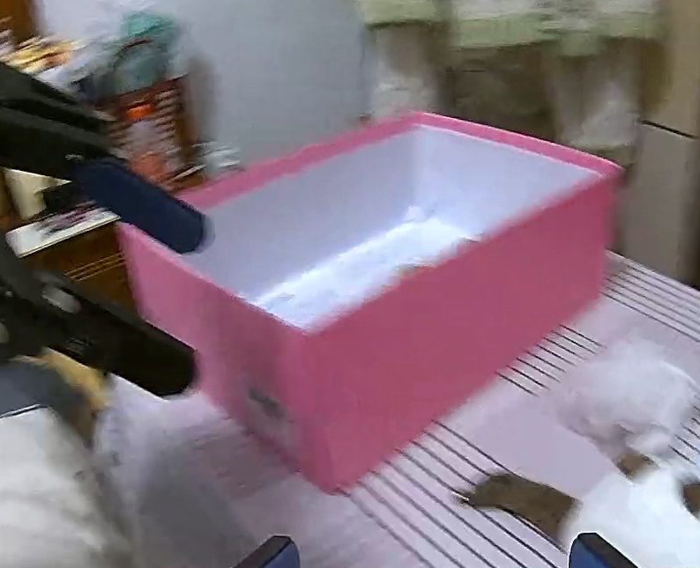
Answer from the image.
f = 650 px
Input: distance from the point at (x=8, y=179) to the point at (x=384, y=424)? I need it in inches.
Output: 45.0 in
Input: what depth is the point at (x=8, y=179) at
I need it in inches.
Output: That's 46.7 in.
Input: Depth comparison between the point at (x=183, y=121) and the point at (x=384, y=424): which is farther?
Output: The point at (x=183, y=121).
